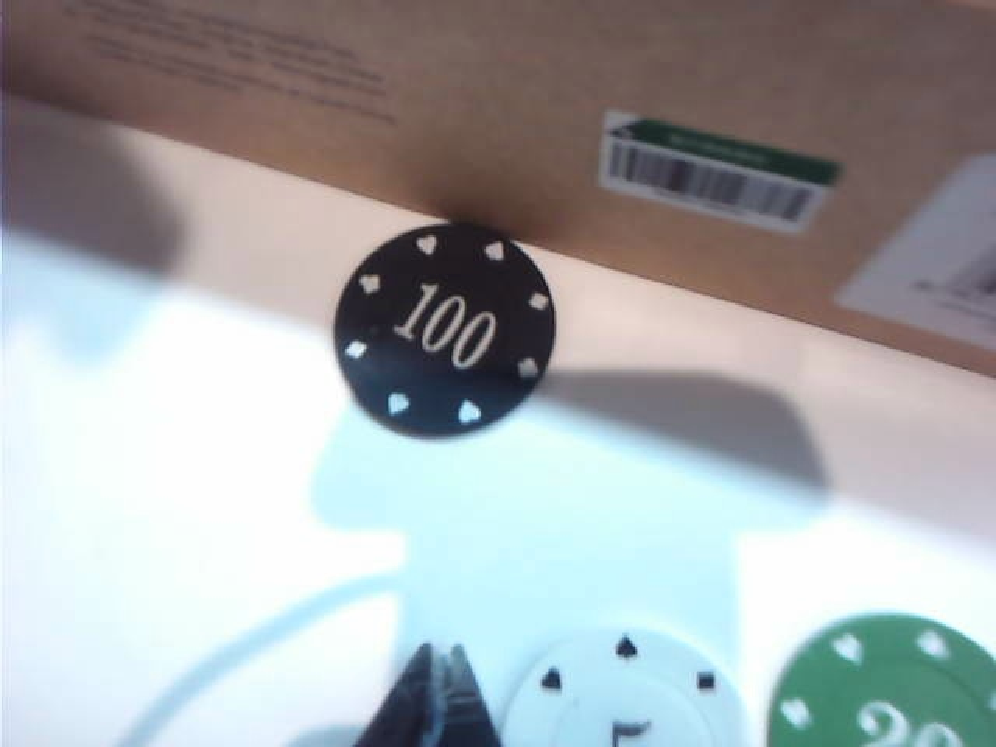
Carrying the green chip at pixel (883, 680) to the black chip at pixel (444, 318) means a horizontal move to the left in the frame.
Sliding the white chip at pixel (589, 693) over to the black chip at pixel (444, 318) would move it in the image in this vertical direction: up.
For the green chip at pixel (883, 680) versus the black chip at pixel (444, 318) in the camera frame, the vertical direction is down.
Horizontal move in the image needed to bring the green chip at pixel (883, 680) to the white chip at pixel (589, 693): left.
